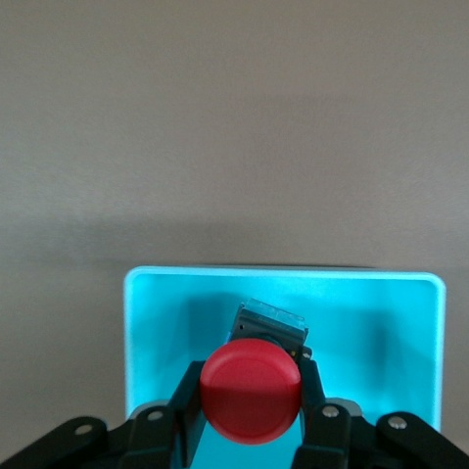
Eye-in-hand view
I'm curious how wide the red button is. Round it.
Approx. 4 cm.
